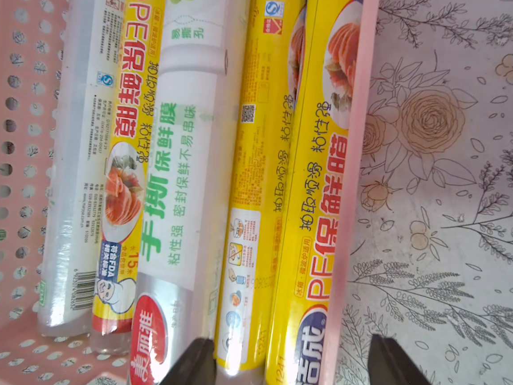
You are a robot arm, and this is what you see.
- How far do I shift left or right to line up with the pink basket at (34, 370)?
A) right: 17 centimeters
B) left: 17 centimeters
- B)
- Distance from the jaw tips to the pink basket along the approach axis?
A) 31 centimeters
B) 14 centimeters
C) 3 centimeters
D) 6 centimeters
- D)
